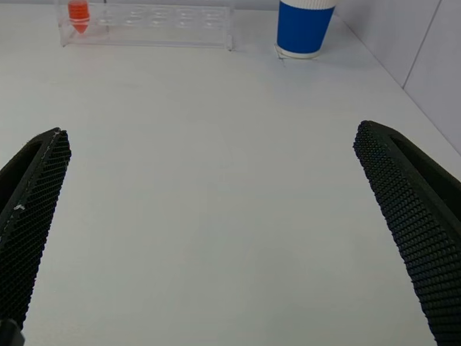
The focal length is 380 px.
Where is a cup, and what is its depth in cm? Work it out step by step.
Pixel: (306, 2)
Endpoints: (278, 14), (330, 17)
Span in pixels = sqrt((330 - 278)**2 + (17 - 14)**2) = 52 px
Actual span ~ 6.3 cm
Depth = focal length * actual span / span in pixels = 380 * 6.3 / 52 = 46.0 cm
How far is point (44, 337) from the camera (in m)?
0.212
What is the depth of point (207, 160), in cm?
33.8
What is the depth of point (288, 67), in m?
0.485
